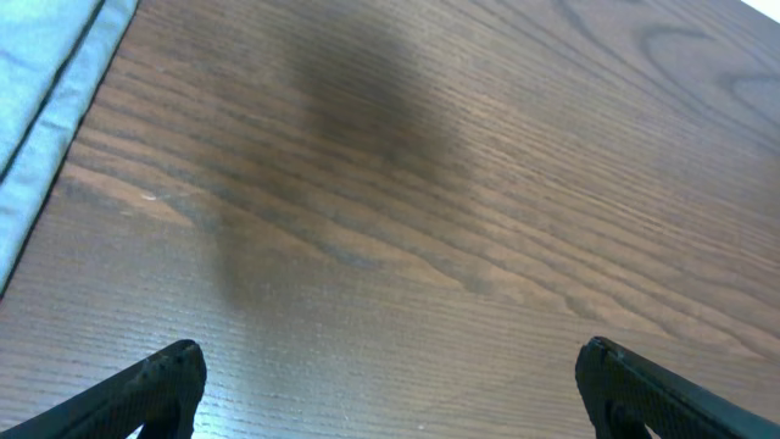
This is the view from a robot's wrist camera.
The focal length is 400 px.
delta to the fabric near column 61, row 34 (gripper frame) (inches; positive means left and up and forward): [6.3, 2.7, 5.5]
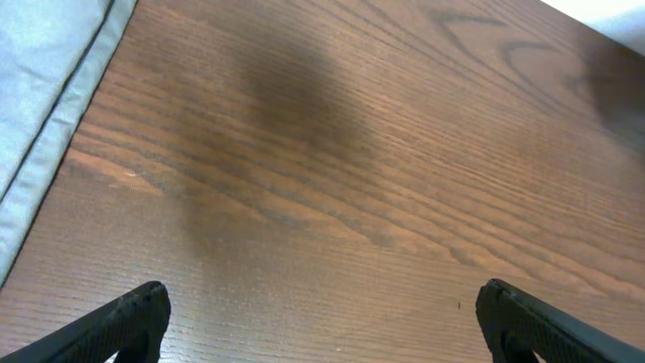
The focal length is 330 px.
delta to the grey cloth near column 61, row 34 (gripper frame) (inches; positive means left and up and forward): [6.8, 2.6, 6.4]
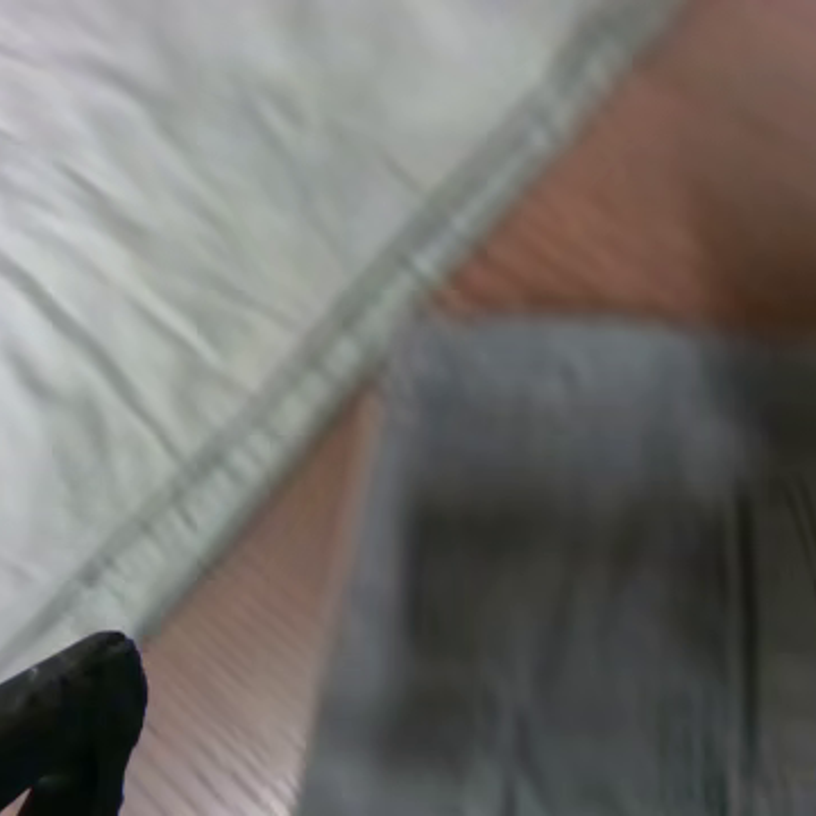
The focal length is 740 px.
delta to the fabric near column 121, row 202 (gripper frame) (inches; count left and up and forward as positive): [4.9, 1.1, 7.0]
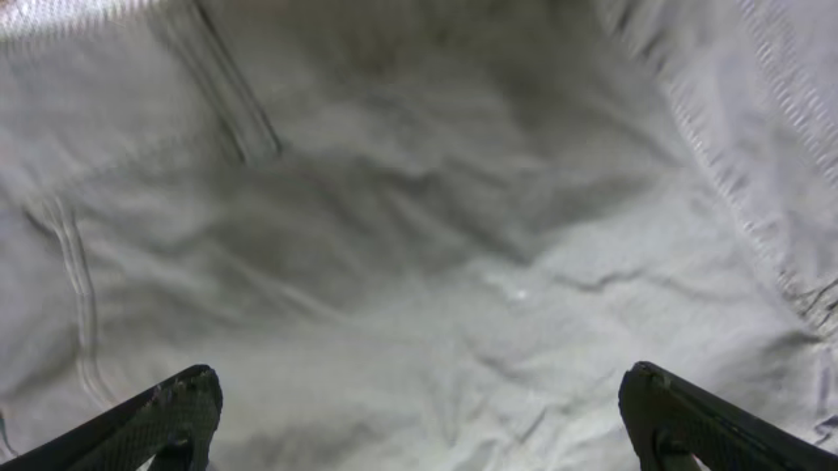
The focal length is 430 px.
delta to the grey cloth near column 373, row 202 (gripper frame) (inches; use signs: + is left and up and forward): [0.7, 0.6, 2.8]
